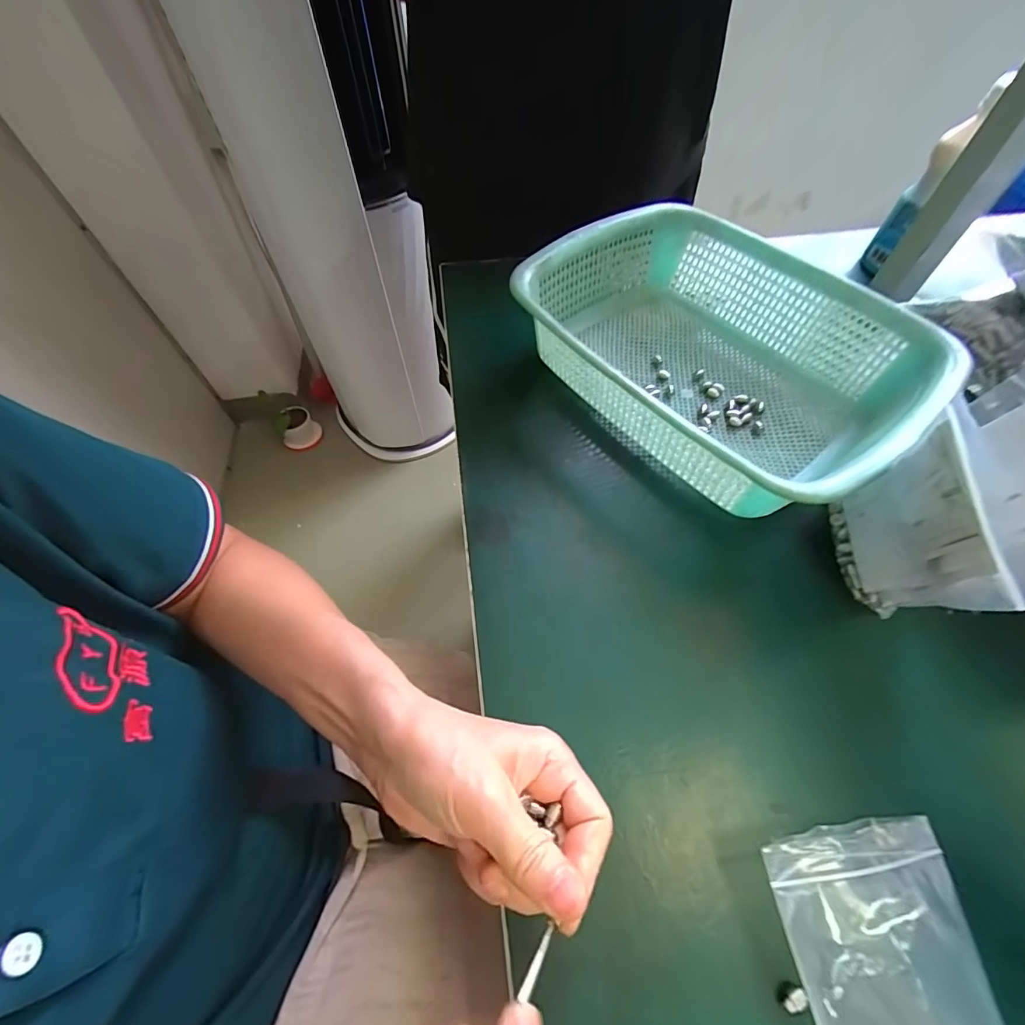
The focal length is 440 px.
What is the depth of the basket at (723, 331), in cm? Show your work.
Edges: (534, 253), (900, 456)
True size ≈ 34.3 cm
Size in pixels = sqrt((900 - 534)^2 + (456 - 253)^2) = 419 px
Distance = focal length * true size / size in pixels = 440 * 34.3 / 419 = 36.0 cm
